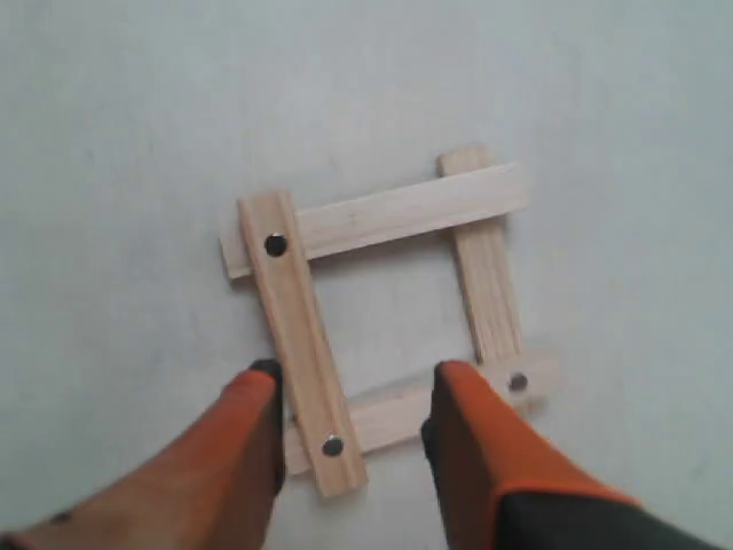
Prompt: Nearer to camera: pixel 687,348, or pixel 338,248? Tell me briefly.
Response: The closer one is pixel 338,248.

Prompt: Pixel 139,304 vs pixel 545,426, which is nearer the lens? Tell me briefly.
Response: Pixel 139,304, I think.

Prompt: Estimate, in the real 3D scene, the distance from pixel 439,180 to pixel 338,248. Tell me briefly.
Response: Roughly 4.4 centimetres in a straight line.

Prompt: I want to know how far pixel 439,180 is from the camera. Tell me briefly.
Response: Roughly 20.3 centimetres from the viewpoint.

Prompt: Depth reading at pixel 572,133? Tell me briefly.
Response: The camera is 22.1 centimetres from pixel 572,133.

